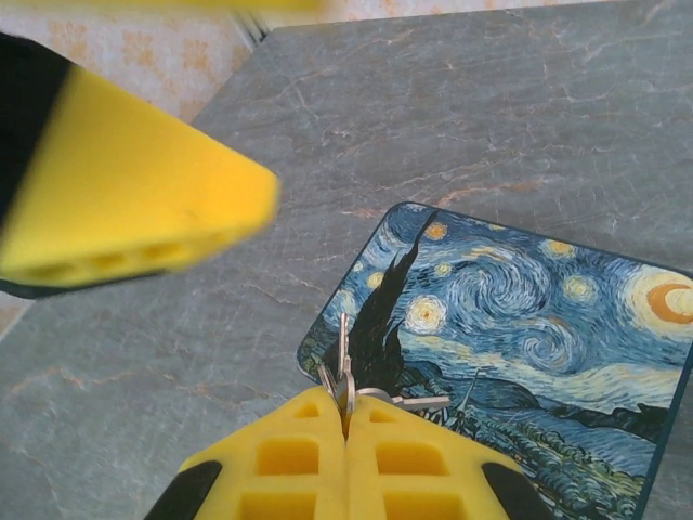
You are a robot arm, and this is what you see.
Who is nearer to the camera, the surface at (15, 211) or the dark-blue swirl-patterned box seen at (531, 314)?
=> The surface at (15, 211)
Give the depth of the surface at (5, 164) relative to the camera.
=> 10 cm
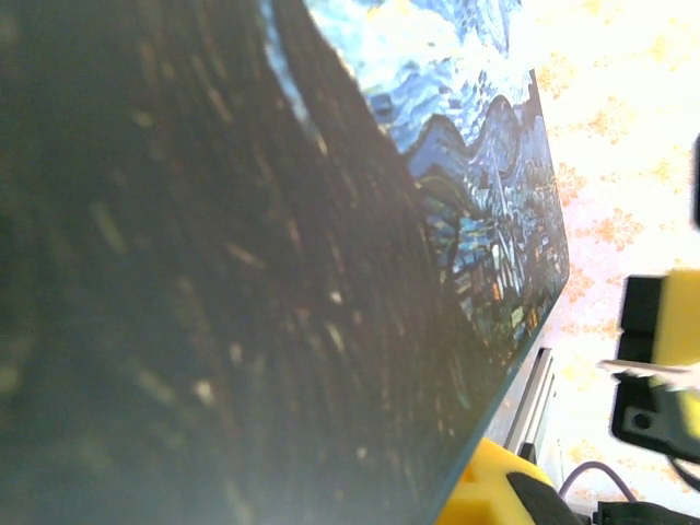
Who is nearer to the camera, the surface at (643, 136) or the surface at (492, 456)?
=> The surface at (492, 456)
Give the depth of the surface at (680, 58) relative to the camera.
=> 49 cm
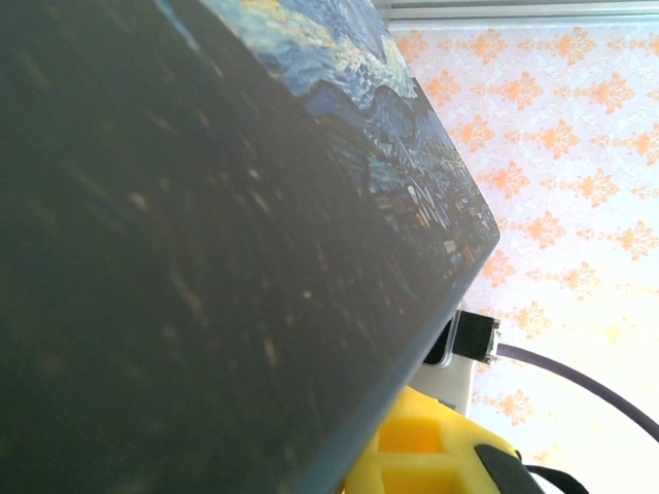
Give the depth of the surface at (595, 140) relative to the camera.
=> 61 cm
